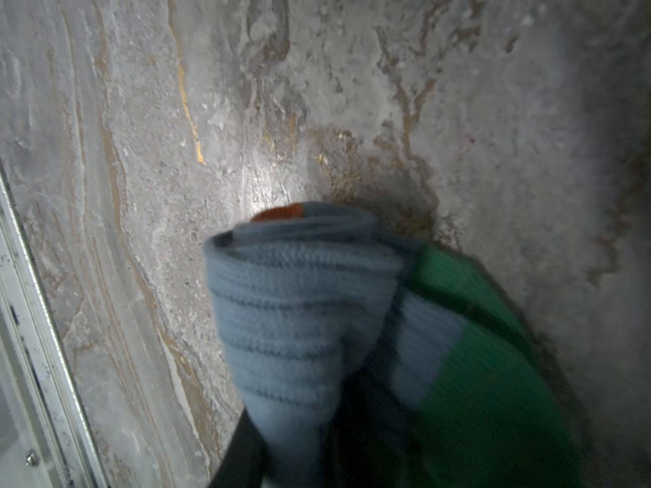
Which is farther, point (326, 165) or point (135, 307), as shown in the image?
point (135, 307)

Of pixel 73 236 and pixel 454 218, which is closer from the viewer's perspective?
pixel 454 218

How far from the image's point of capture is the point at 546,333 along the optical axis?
87 millimetres

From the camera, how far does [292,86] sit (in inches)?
3.76

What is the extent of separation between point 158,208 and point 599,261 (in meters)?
0.157

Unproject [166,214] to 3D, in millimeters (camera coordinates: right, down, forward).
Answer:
(-75, -13, 120)

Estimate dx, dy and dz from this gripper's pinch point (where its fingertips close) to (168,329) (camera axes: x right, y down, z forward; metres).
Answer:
(-0.067, -0.008, 0.036)

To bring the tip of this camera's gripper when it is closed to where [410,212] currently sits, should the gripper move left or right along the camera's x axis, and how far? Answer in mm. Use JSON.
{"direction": "right", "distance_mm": 39}

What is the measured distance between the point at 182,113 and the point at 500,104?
0.114 m

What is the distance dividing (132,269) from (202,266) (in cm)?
4.6

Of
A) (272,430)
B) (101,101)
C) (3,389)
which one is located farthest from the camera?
(3,389)

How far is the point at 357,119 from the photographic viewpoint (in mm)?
92

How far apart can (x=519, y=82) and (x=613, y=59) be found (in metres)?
0.018

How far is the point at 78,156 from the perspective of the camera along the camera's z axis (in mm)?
131

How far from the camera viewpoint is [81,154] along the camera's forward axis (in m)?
0.130

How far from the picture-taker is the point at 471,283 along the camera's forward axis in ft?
0.280

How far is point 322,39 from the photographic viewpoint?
0.091 metres

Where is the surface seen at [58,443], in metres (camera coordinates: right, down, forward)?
(-0.192, 0.135, 0.178)

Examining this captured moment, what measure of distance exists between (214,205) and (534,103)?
0.110 m

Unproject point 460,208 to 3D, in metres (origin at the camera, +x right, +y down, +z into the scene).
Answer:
(0.040, -0.010, 0.088)

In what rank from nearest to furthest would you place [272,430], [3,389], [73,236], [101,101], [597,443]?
[272,430]
[597,443]
[101,101]
[73,236]
[3,389]

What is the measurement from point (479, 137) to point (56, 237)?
0.710 ft

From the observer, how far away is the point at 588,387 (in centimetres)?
8.6

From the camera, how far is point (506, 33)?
0.079 metres

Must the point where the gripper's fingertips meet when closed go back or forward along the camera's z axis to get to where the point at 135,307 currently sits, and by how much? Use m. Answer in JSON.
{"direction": "forward", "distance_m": 0.041}

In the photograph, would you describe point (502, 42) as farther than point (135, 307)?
No

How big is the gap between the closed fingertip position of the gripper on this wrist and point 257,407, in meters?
0.033
